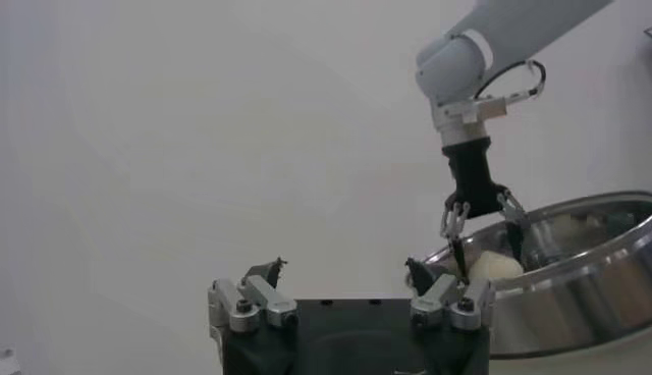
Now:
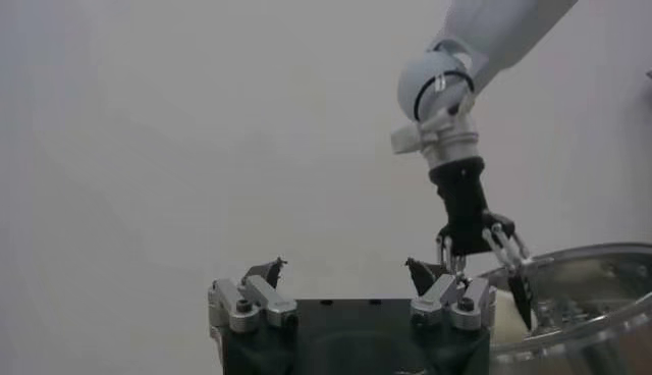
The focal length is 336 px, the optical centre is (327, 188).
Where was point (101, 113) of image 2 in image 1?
[97, 83]
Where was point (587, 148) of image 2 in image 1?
[583, 108]
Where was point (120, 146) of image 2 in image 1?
[119, 116]
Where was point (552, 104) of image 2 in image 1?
[549, 64]
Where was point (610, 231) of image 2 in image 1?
[603, 189]
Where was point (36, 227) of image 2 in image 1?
[42, 198]
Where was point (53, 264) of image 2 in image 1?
[62, 233]
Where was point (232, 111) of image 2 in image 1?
[229, 78]
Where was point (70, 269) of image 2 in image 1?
[79, 238]
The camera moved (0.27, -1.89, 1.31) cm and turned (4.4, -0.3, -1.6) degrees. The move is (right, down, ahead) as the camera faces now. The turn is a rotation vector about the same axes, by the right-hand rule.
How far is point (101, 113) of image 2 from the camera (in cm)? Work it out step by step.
Same point in image 1: (97, 83)
Lens distortion: small
With the camera's turn undone = (97, 83) rotated by (-4.4, 0.3, 1.6) degrees = (107, 105)
Disparity in y = 105 - 113 = -8 px, too small to triangulate
Depth ≈ 63.4 cm
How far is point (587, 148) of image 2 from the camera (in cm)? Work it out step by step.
Same point in image 1: (583, 108)
Lens distortion: small
With the camera's turn undone = (583, 108) rotated by (-4.4, 0.3, 1.6) degrees = (584, 142)
Disparity in y = 142 - 148 = -6 px, too small to triangulate
Depth ≈ 82.5 cm
